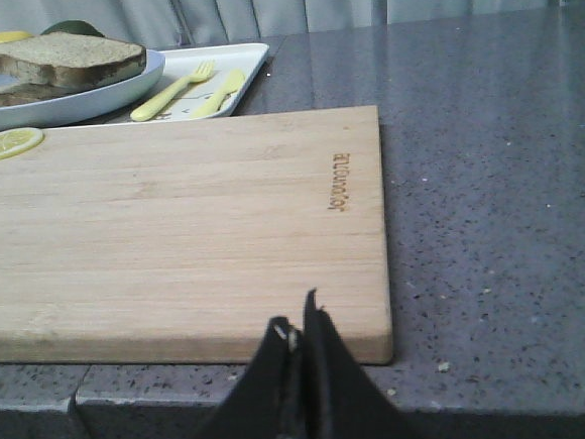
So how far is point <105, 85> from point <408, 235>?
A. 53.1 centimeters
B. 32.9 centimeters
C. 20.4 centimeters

B

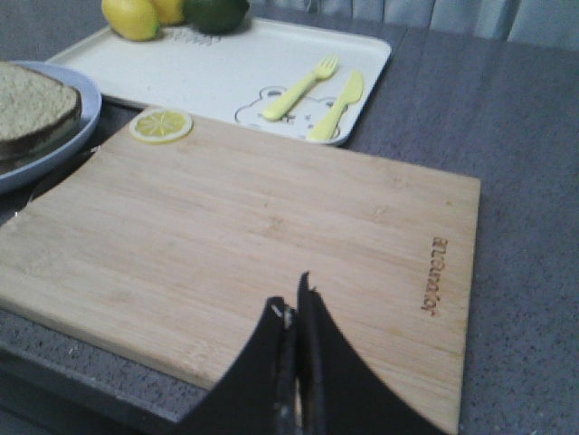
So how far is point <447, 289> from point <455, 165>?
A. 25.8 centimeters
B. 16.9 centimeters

B

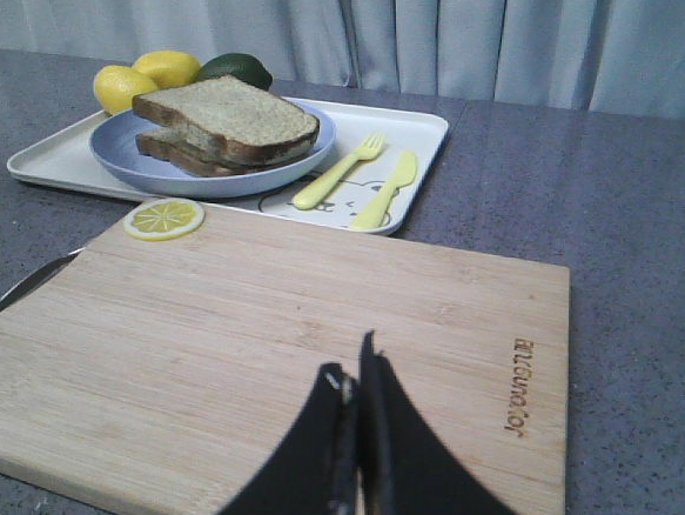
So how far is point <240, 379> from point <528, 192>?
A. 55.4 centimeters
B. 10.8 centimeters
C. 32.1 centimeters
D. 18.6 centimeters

C

